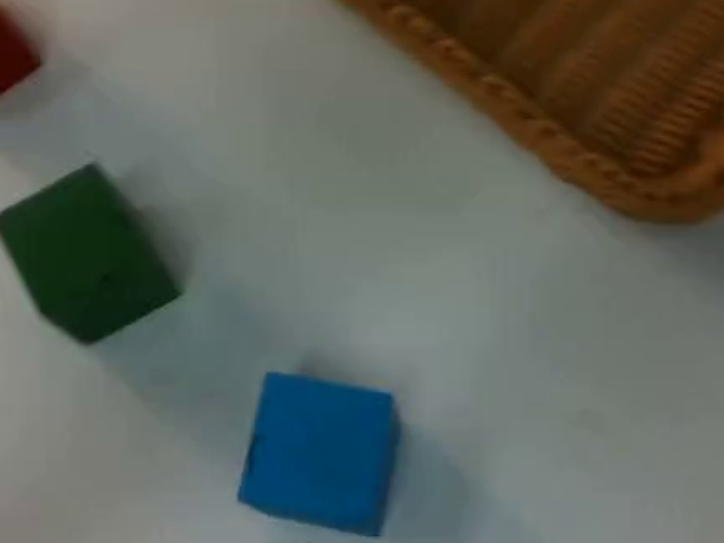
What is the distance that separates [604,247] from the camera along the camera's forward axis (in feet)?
1.407

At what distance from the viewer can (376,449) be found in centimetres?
36.0

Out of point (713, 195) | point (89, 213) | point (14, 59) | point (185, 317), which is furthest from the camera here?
point (14, 59)

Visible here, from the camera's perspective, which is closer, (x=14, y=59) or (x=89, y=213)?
(x=89, y=213)

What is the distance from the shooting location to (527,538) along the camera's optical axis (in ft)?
1.285

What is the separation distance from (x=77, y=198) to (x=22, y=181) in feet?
0.238

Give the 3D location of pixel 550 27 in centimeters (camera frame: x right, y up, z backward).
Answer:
(8.2, 10.5, -45.4)

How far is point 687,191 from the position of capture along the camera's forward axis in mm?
368

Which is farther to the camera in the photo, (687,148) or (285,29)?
(285,29)

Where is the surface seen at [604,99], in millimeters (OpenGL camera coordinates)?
(102, 72, -440)

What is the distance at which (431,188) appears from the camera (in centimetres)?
44.5

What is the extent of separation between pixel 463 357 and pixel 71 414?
6.52 inches

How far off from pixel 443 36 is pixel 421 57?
1.02 inches

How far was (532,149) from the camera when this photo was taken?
40.3 centimetres

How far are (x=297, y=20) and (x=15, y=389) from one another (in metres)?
0.207

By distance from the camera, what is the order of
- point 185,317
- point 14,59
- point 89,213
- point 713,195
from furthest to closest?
point 14,59 → point 185,317 → point 89,213 → point 713,195

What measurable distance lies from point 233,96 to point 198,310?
0.334 feet

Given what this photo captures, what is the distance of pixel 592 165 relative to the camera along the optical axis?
1.243 feet

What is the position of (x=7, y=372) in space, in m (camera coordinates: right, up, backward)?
(-0.151, -0.043, -0.435)

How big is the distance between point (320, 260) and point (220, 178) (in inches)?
2.38

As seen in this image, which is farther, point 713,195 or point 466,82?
point 466,82

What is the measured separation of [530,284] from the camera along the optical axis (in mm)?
426

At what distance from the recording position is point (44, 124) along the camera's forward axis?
0.473 metres
